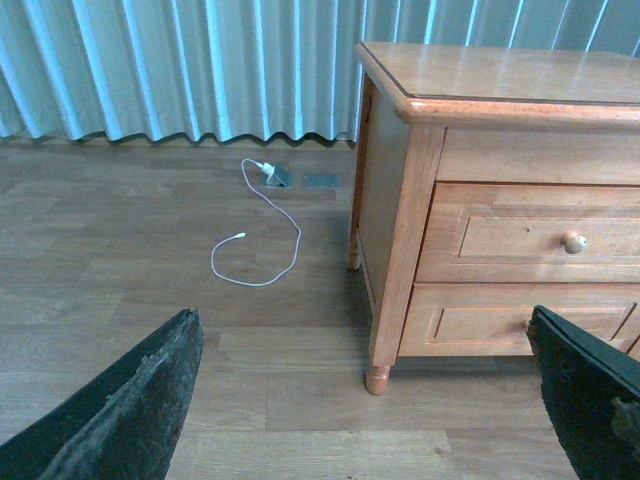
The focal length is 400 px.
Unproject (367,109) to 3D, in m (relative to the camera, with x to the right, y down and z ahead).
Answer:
(0.087, -0.249, 0.730)

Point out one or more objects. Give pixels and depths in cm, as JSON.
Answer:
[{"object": "drawer", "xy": [520, 238], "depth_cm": 50.3}, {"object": "plug", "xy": [265, 170], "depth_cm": 146.2}]

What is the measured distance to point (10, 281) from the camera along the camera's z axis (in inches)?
37.37

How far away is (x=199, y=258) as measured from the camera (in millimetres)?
1041

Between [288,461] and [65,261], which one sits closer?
[288,461]

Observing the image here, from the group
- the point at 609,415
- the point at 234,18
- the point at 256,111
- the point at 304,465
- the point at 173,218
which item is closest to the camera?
the point at 609,415

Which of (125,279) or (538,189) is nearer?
(538,189)

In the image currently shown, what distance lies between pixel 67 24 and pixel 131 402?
5.916 feet

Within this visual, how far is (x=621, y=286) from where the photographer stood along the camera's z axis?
0.559 metres

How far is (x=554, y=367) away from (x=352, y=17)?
1.632 m

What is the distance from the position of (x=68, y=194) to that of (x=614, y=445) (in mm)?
1557

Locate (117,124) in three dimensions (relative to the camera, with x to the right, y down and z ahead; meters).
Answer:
(-0.848, -0.507, 1.660)

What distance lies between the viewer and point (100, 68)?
150.0 cm

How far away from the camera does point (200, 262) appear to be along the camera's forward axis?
1029 mm

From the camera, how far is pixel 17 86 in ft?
5.010

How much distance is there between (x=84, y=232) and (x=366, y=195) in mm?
843

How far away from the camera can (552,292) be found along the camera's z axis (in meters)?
0.558

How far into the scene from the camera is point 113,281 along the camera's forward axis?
3.136 ft
